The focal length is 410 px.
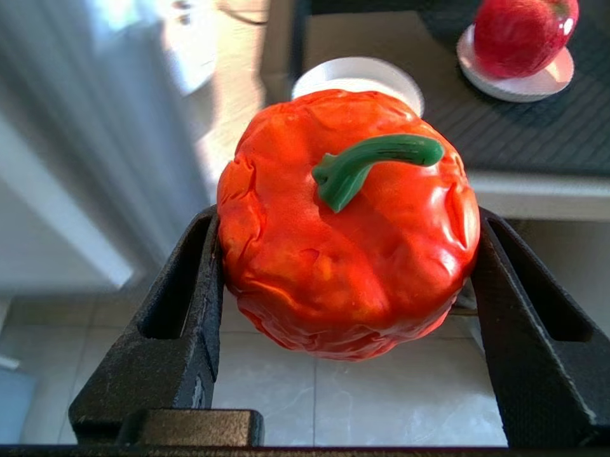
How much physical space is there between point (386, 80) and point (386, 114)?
0.829ft

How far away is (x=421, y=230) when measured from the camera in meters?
0.088

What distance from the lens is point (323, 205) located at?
0.093 m

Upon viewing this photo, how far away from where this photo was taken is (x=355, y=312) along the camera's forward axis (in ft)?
0.283

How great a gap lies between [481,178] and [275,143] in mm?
265

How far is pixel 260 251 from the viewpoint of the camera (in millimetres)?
92

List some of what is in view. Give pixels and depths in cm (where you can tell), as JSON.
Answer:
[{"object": "dark tray", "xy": [541, 120]}, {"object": "apple", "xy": [521, 32]}, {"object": "orange-red fruit", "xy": [350, 235], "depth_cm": 9.1}]

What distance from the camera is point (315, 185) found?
0.313ft

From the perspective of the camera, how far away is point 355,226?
0.300 ft

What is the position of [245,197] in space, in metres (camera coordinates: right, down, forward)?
(-0.014, -0.008, 0.098)

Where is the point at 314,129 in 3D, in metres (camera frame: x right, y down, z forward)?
(0.002, -0.024, 0.100)

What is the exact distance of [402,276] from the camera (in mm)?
87

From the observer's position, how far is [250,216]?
3.73 inches
